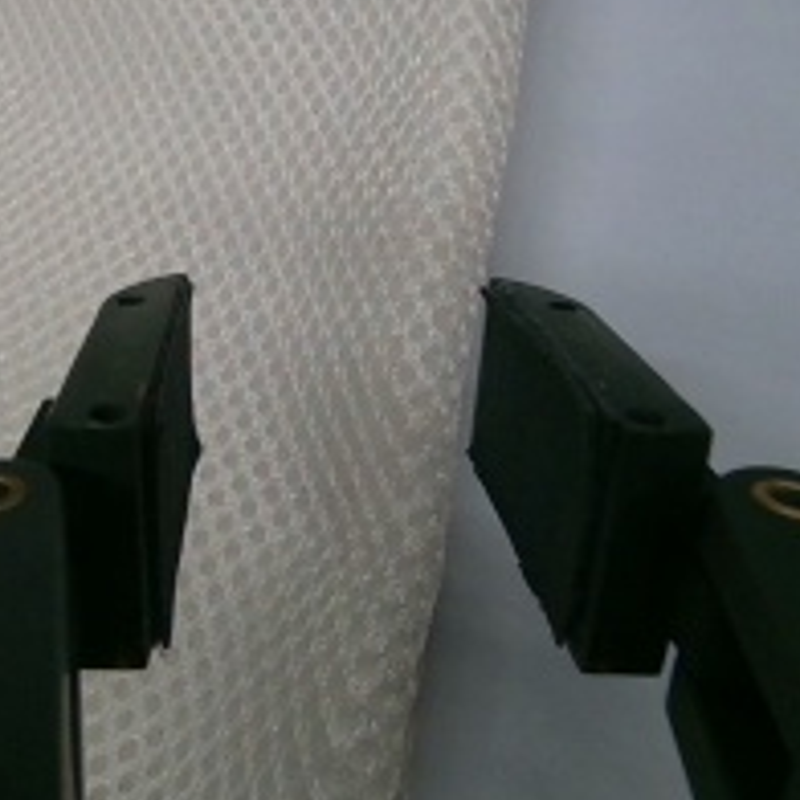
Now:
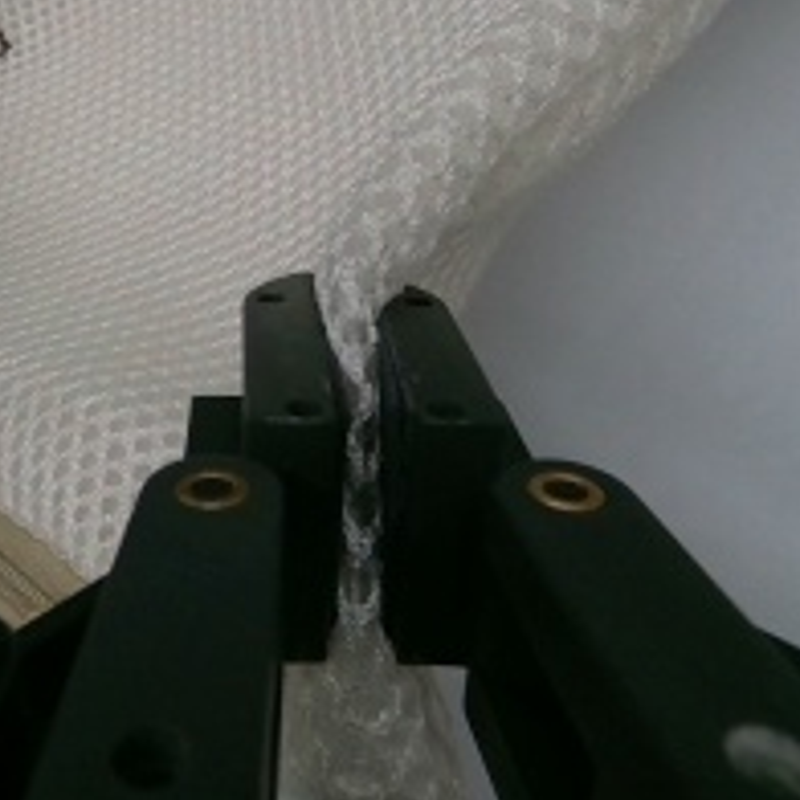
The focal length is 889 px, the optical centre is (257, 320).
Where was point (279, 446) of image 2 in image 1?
on the gripper
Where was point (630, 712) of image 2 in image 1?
on the gripper
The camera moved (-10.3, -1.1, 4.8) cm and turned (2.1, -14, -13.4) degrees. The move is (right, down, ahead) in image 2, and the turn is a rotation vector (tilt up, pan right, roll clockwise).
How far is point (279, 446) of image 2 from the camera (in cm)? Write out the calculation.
Same point in image 1: it moves with the camera, so can't triangulate
Depth by eye ≈ 8.1 cm
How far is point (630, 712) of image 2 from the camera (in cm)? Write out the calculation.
Same point in image 1: it moves with the camera, so can't triangulate
Depth by eye ≈ 5.0 cm
